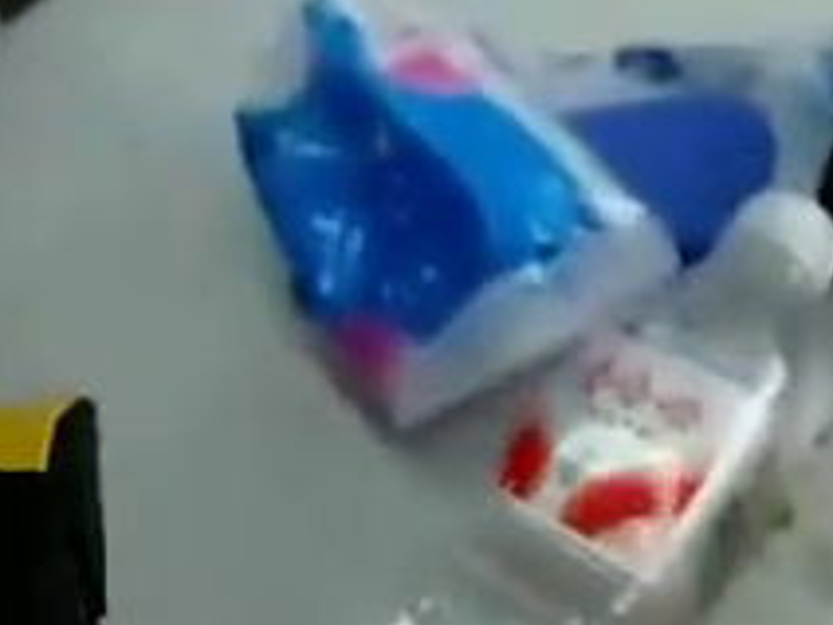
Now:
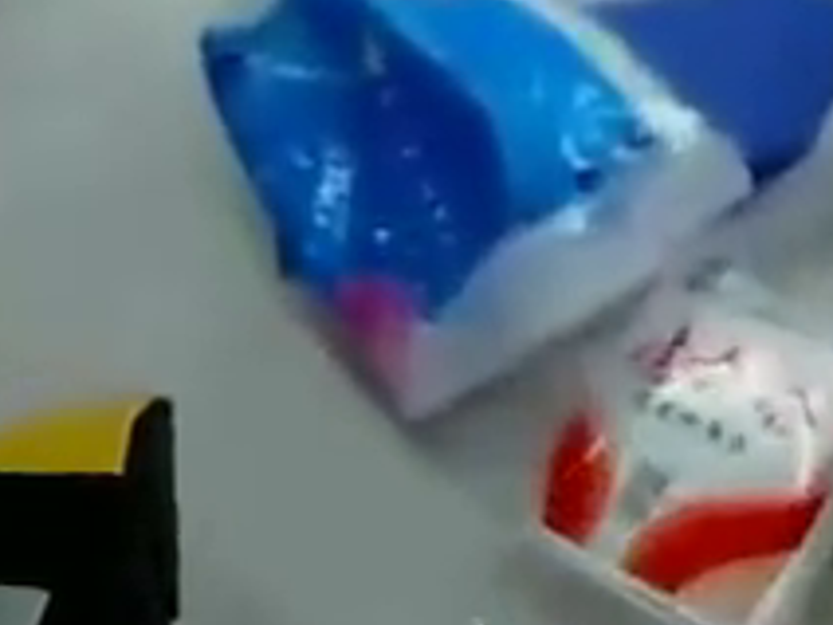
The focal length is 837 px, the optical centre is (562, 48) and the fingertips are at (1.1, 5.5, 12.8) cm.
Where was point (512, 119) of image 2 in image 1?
[493, 200]
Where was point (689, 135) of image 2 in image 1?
[631, 220]
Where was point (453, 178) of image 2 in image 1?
[443, 243]
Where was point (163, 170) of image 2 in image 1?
[185, 220]
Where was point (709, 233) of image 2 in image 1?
[641, 295]
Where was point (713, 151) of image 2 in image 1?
[649, 233]
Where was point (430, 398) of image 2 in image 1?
[416, 412]
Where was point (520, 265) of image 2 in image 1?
[493, 311]
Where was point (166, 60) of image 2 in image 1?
[190, 126]
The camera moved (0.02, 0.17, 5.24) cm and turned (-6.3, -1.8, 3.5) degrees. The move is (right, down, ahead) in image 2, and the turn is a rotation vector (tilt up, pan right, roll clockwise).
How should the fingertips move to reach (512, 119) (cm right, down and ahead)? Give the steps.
Match in image 1: (493, 200)
Lens distortion: too large to triangulate
Depth by eye ≈ 17.2 cm
Right of the camera = (x - centre x) * depth / focal length = (512 - 562) * 17.2 / 837 = -1.0 cm
Down from the camera = (y - centre y) * depth / focal length = (119 - 48) * 17.2 / 837 = 1.5 cm
Offset = (right, down, depth) - fingertips = (-1.0, 1.5, 17.2) - (1.1, 5.5, 12.8) = (-2.1, -4.0, 4.4) cm
Between the fingers? no
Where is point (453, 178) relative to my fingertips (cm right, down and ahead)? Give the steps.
Match in image 1: (443, 243)
Lens distortion: too large to triangulate
Depth by eye ≈ 17.7 cm
Right of the camera = (x - centre x) * depth / focal length = (453 - 562) * 17.7 / 837 = -2.3 cm
Down from the camera = (y - centre y) * depth / focal length = (178 - 48) * 17.7 / 837 = 2.7 cm
Offset = (right, down, depth) - fingertips = (-2.3, 2.7, 17.7) - (1.1, 5.5, 12.8) = (-3.4, -2.8, 4.9) cm
Between the fingers? no
